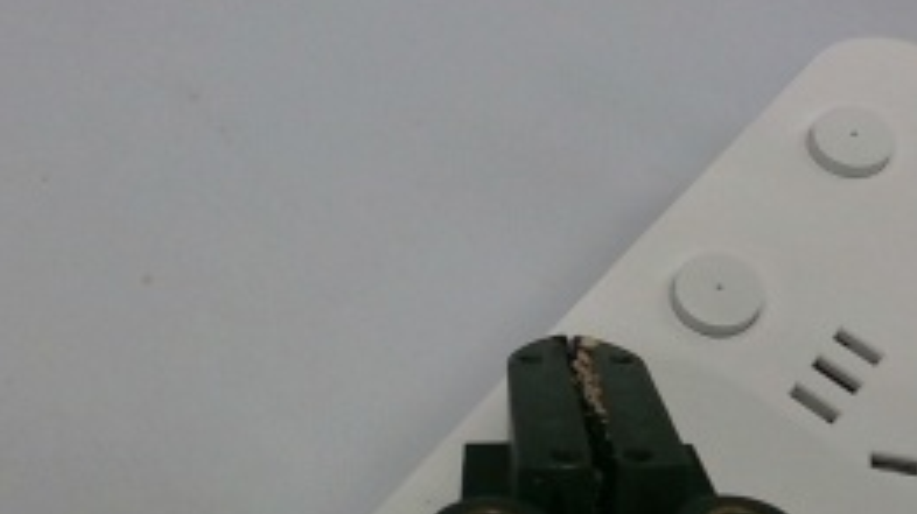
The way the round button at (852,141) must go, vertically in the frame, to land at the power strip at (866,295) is down.
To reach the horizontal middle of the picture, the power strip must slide left.
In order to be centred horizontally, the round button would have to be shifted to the left.
